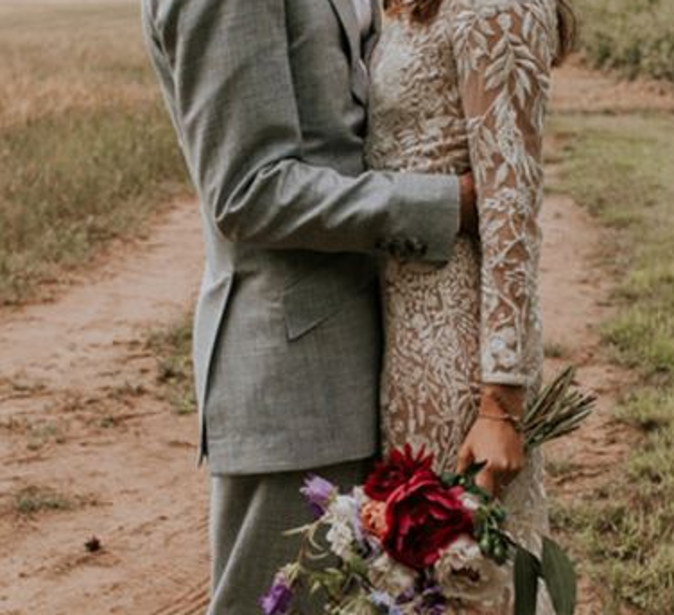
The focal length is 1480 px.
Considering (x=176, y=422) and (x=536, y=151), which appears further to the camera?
(x=176, y=422)

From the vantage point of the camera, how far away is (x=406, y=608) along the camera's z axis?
7.60 feet

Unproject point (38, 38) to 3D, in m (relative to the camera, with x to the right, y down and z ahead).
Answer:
(-5.28, -4.77, 26.36)

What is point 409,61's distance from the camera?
2623 mm

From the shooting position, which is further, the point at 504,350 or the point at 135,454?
the point at 135,454

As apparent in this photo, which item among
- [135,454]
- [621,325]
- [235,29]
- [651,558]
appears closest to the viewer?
[235,29]

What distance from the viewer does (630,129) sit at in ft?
60.0

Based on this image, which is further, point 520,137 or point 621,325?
point 621,325

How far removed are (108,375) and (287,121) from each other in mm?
5346

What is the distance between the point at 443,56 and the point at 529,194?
0.94 ft

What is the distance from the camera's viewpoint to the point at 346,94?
8.52 feet

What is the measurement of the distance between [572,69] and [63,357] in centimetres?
2081

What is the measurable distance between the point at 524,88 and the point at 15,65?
58.7 ft

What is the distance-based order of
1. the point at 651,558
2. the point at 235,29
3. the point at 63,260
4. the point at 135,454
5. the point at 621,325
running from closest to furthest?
the point at 235,29 < the point at 651,558 < the point at 135,454 < the point at 621,325 < the point at 63,260

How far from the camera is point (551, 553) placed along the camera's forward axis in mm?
2661

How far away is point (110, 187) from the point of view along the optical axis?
12.1 metres

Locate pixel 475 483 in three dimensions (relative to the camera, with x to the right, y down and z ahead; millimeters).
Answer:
(237, 299, 2521)

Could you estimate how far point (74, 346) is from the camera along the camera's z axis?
813 centimetres

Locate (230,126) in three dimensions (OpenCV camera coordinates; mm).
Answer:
(-175, -298, 2436)

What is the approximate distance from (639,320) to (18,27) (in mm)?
24052

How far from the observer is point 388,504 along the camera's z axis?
2.30m

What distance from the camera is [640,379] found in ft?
23.9

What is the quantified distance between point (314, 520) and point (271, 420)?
8.8 inches
